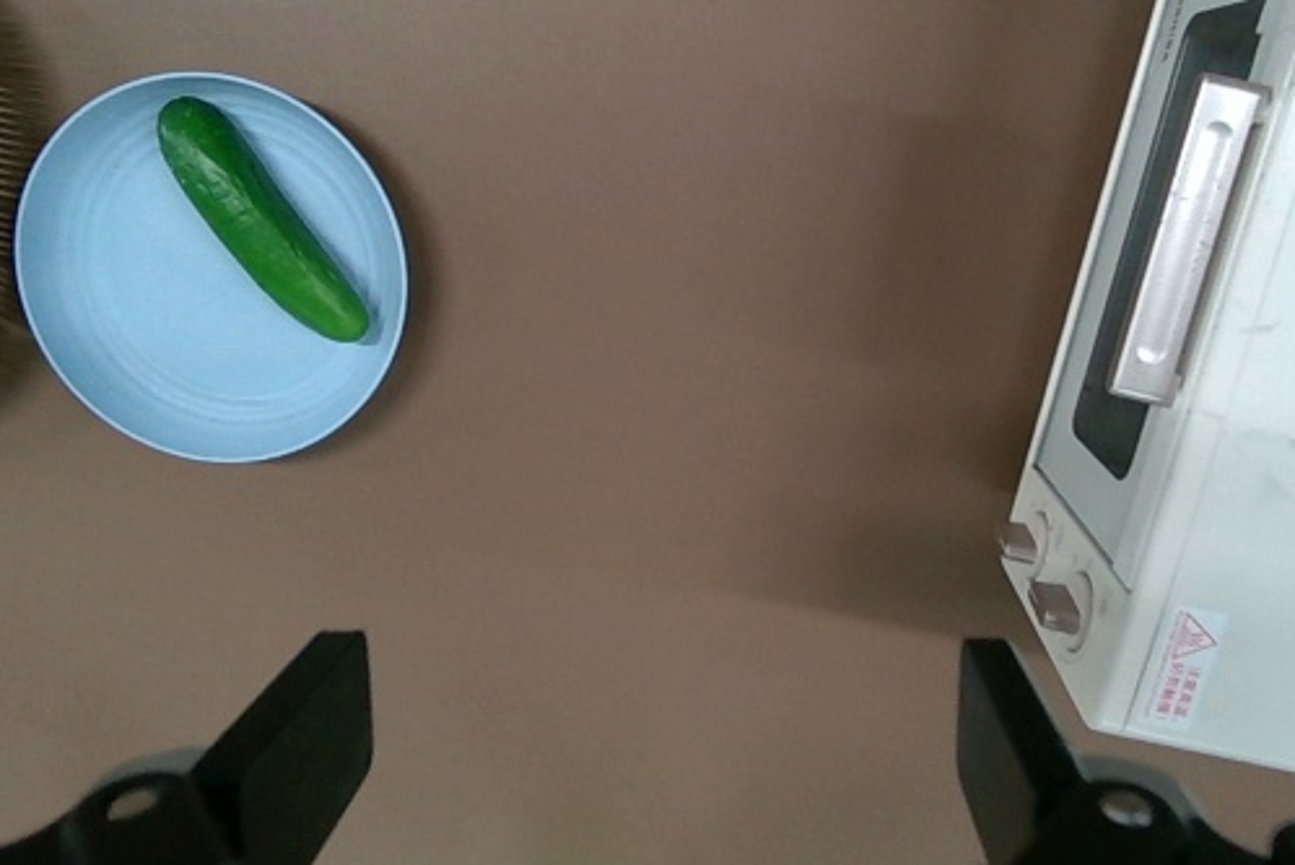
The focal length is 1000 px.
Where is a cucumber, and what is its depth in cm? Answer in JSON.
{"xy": [211, 162], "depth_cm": 54.2}
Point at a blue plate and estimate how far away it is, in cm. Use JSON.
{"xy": [149, 318], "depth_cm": 59.2}
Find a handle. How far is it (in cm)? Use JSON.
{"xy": [1228, 110], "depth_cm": 38.8}
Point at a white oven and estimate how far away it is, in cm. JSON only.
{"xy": [1285, 546], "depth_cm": 40.2}
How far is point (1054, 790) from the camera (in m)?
0.103
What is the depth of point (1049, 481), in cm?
54.3
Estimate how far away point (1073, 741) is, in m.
0.650
